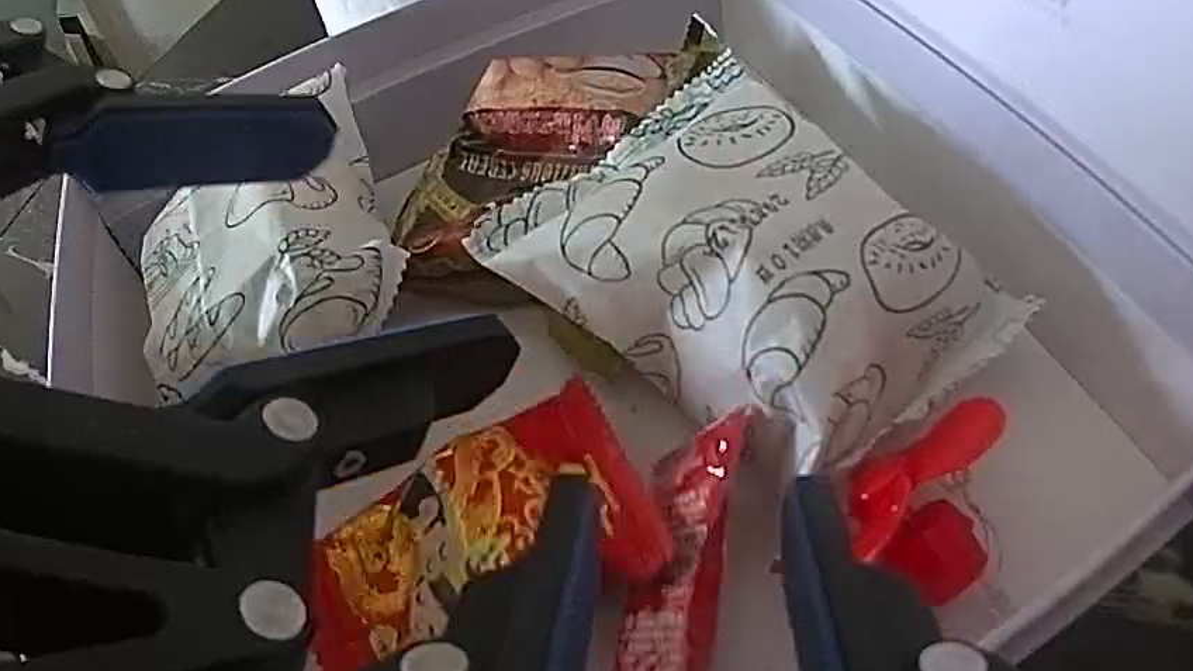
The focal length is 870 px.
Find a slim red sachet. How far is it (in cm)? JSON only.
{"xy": [667, 652], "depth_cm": 15.4}
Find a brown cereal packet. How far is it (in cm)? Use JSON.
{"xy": [540, 131], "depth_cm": 22.0}
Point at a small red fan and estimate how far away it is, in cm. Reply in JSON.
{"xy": [906, 497], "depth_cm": 15.4}
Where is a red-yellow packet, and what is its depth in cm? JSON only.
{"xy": [442, 539], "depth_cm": 16.4}
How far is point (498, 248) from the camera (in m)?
0.18
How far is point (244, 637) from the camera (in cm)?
7.3
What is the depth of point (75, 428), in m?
0.08
